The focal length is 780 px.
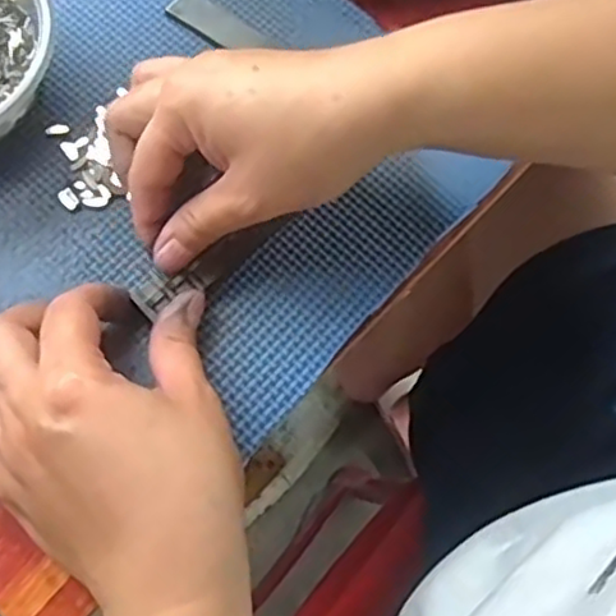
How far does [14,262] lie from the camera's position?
0.335m

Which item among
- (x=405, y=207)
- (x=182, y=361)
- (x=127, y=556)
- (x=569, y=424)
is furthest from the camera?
(x=569, y=424)

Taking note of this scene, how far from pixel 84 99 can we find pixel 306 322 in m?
0.151

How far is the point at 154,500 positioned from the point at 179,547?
0.017m

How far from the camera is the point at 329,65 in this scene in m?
0.280

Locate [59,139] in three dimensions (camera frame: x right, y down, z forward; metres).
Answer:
(-0.116, -0.078, 0.353)

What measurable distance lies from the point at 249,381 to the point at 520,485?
1.266 feet

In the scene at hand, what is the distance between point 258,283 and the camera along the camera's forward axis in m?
0.343

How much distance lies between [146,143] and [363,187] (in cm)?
11.2

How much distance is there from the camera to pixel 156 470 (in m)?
0.253

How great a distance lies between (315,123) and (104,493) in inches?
5.68

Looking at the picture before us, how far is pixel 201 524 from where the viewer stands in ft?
0.822

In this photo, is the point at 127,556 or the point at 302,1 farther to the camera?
the point at 302,1

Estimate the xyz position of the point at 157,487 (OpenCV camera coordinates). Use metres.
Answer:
(-0.049, 0.058, 0.252)

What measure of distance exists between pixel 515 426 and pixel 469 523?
0.085 m

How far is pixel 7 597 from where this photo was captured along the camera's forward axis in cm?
30.0

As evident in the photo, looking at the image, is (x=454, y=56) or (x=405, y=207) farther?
(x=405, y=207)

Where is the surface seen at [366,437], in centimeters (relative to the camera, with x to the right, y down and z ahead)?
(7.8, 17.9, 110.8)

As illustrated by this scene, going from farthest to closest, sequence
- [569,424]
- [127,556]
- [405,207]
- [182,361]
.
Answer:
[569,424] → [405,207] → [182,361] → [127,556]

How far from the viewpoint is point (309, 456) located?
1088mm

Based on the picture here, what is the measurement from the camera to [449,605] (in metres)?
0.381

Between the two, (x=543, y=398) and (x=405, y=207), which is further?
(x=543, y=398)

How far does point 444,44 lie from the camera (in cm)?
27.8
